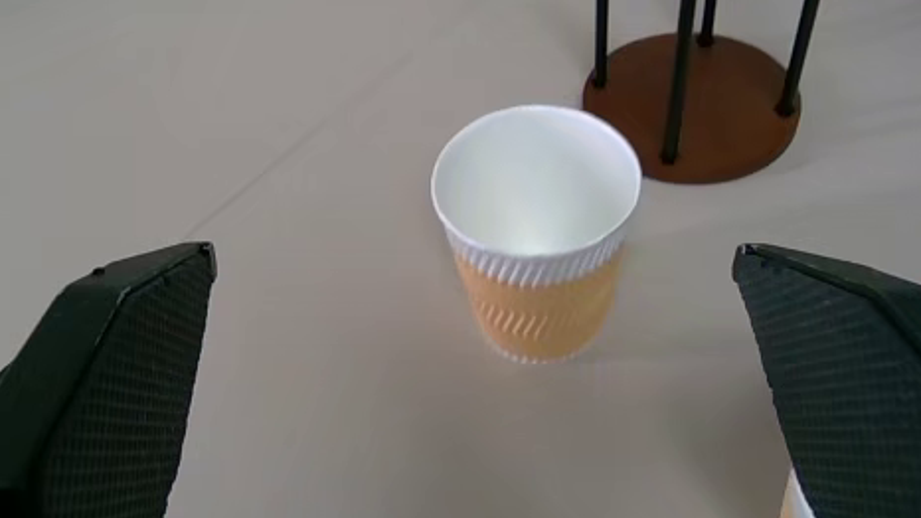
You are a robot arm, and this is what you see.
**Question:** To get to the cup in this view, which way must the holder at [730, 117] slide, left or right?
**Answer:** left

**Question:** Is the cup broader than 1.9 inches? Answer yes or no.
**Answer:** Yes.

